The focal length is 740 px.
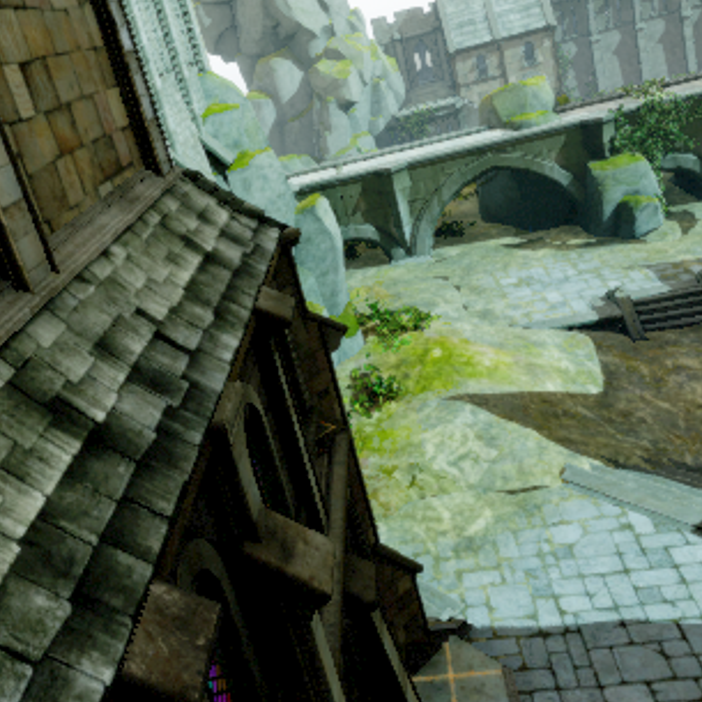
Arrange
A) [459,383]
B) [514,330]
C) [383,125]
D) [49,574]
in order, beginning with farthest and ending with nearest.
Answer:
[383,125]
[514,330]
[459,383]
[49,574]

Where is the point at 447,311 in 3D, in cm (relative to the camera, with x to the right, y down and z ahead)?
(365, -169, 2977)

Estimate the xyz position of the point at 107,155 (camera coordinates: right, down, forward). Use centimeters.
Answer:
(-289, -232, 822)

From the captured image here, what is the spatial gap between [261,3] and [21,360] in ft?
209

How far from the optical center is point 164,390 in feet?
19.9

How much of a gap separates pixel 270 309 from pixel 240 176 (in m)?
15.2

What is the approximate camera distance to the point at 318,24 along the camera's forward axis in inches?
2424

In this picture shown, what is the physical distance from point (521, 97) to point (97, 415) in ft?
114

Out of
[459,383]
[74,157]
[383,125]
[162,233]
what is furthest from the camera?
[383,125]

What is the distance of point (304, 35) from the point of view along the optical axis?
61.3 m

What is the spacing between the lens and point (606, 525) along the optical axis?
1796cm

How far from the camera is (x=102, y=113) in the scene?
8.29m

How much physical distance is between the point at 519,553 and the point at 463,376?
7106 mm

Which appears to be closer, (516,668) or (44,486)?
(44,486)

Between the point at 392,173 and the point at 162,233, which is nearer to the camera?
the point at 162,233

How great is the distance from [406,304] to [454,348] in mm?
5457

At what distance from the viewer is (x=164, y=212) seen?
8.76 metres

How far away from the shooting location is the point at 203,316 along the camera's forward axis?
7.47 m

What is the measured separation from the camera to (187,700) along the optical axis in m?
4.03

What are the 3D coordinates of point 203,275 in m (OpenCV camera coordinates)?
(-1.72, -0.90, 8.26)

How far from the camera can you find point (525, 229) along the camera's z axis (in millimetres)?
36964

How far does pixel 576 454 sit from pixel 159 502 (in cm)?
1721

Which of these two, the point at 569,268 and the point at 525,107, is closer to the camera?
the point at 569,268
